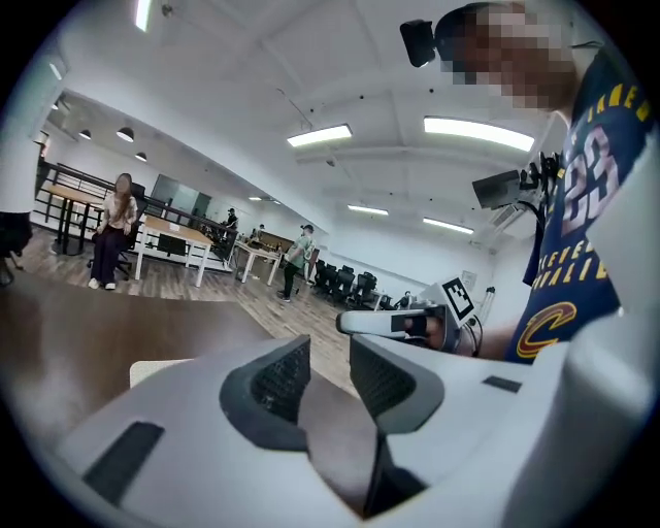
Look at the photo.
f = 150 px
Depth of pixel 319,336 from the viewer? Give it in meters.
Pixel 319,336 sits about 2.167 m away.
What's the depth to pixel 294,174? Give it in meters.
About 4.128 m from the camera.
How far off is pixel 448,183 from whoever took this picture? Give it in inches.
Maybe 102.4 in.
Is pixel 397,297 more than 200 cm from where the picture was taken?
yes
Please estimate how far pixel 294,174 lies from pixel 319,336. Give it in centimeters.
Looks like 420.5 cm.
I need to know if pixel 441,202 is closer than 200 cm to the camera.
no
